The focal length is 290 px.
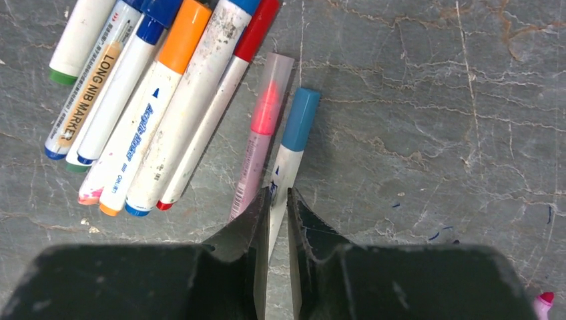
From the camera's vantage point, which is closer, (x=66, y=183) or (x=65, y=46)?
(x=65, y=46)

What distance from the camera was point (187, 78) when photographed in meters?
0.125

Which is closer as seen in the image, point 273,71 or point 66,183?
point 273,71

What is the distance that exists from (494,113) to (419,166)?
1.75 inches

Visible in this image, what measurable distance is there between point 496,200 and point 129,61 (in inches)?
7.98

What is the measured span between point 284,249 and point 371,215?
55 millimetres

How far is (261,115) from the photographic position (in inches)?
5.52

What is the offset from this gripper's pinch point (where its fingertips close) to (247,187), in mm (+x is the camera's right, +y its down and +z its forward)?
(-17, -3, 4)

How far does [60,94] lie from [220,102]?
8.9cm

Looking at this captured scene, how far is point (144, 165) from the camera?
0.139 meters

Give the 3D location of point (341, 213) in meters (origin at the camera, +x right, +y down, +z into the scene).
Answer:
(0.034, 0.030, 0.166)

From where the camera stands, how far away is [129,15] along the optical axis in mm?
129

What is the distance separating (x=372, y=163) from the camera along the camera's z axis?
0.156 metres

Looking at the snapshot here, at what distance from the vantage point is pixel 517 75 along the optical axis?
14.0 cm

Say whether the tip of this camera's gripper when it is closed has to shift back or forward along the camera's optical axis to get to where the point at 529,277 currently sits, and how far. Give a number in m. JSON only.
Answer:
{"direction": "forward", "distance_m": 0.025}

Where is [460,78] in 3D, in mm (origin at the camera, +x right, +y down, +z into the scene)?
(89, -41, 141)

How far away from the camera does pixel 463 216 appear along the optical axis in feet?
0.537

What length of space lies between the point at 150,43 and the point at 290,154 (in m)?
0.081

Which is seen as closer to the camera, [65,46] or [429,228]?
[65,46]

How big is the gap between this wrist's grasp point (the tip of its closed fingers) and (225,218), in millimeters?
42

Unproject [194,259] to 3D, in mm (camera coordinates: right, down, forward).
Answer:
(-11, 12, 35)

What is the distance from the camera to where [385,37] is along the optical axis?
0.137 meters

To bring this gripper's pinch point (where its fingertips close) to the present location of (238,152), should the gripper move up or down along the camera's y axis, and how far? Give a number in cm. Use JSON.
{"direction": "up", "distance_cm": 2.1}

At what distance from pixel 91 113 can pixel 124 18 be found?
0.049 meters

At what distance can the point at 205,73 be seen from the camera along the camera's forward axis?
0.124 meters
